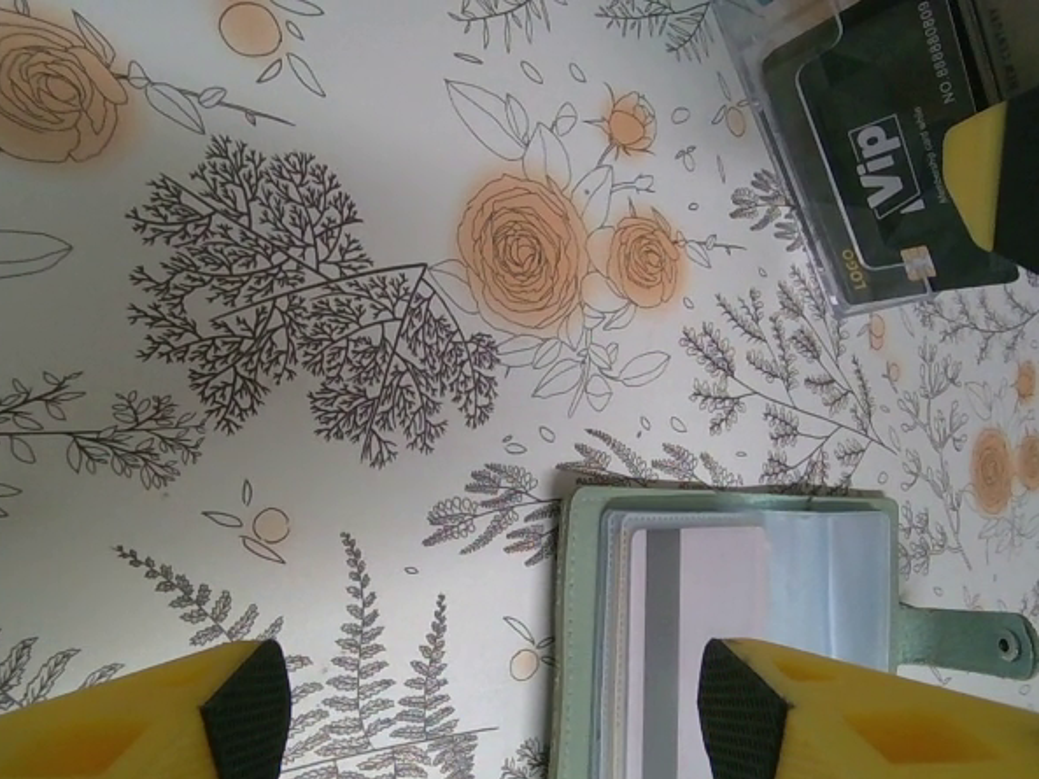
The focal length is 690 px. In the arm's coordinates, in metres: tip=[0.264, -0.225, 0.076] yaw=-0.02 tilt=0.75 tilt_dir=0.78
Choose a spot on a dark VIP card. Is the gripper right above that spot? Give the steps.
Dark VIP card: pixel (869, 91)
Going straight down, the gripper lands at: (338, 597)
Gap right in the picture ~ 0.148 m
Gap up in the picture ~ 0.136 m
Picture right, in the arm's axes = (cos(yaw), sin(yaw)) = (cos(-0.02), sin(-0.02)) = (1.000, -0.020)
Picture up, in the arm's axes = (-sin(yaw), cos(yaw)) = (0.020, 1.000)
Move = gap right * picture right + gap up * picture up = 0.148 * (1.000, -0.020) + 0.136 * (0.020, 1.000) = (0.151, 0.133) m
Target = tip + move = (0.264, -0.225) + (0.151, 0.133) = (0.415, -0.092) m
Distance to move = sqrt(0.151**2 + 0.133**2) = 0.201 m
Lined up (within 0.02 m)? 0.201 >= 0.02, so no
